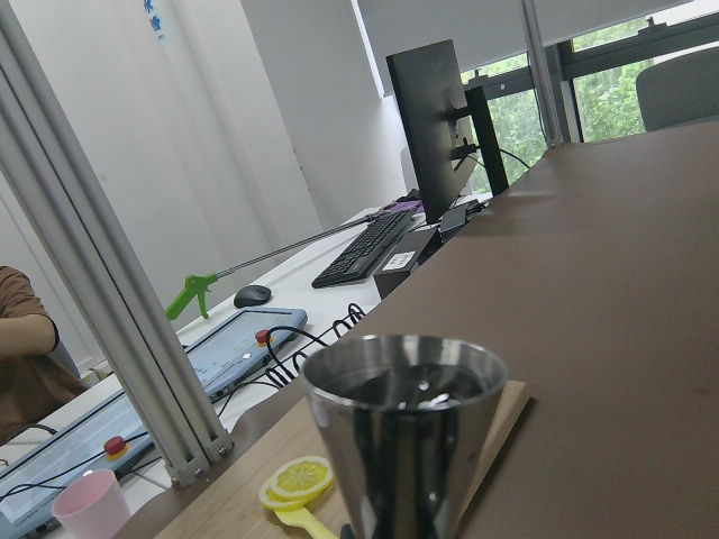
Measured from the camera, the surface at (170,237) is 2.64 m away.
Checking the surface at (451,474) against the surface at (65,143), the farther from the camera turns out to be the surface at (65,143).
In camera coordinates, the surface at (280,46) has a depth of 2.36 m.
The distance from the camera to the surface at (167,112) is 2.57 m.
The depth at the surface at (290,88) is 2.39 m.
The picture puts the surface at (101,121) at a depth of 2.40 m.
